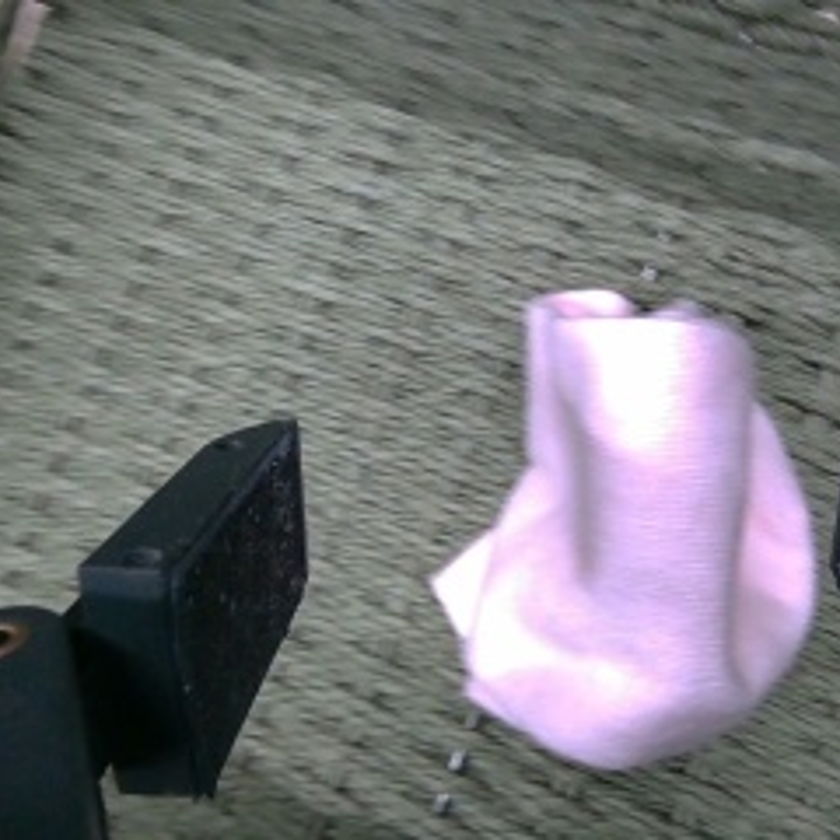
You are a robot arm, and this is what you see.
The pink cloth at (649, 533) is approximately 0.063 metres in width.
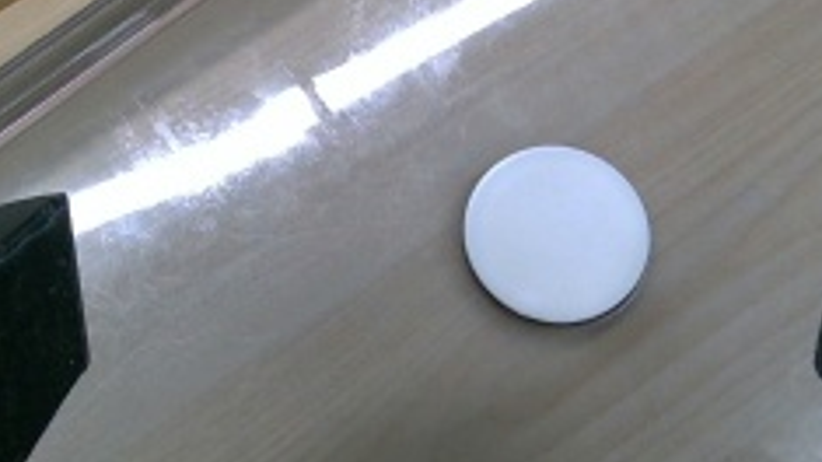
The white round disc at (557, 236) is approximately 0.036 metres in width.
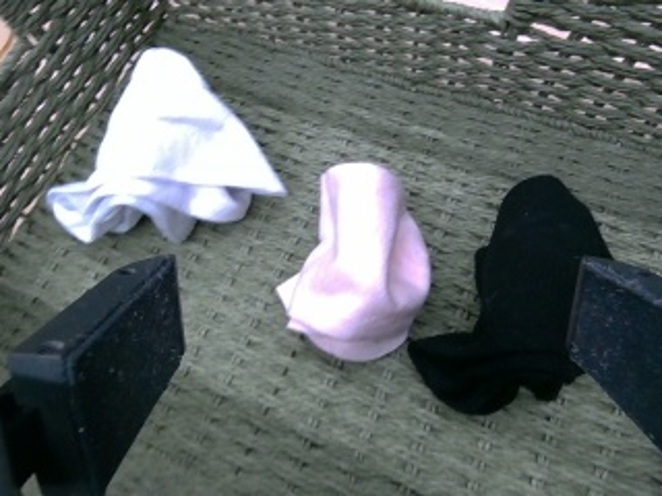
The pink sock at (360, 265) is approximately 0.058 metres in width.
